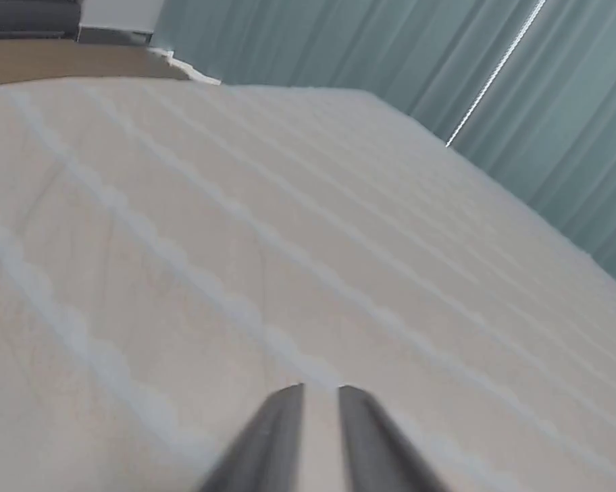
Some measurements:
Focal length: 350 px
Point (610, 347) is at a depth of 0.439 meters.
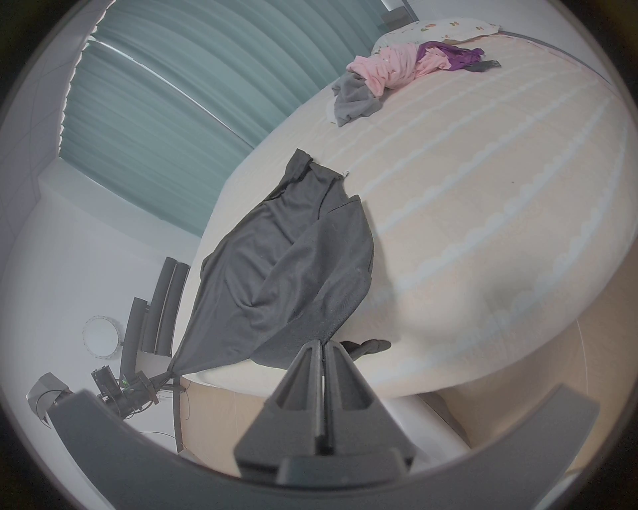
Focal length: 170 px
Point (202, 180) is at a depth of 1.613 meters.
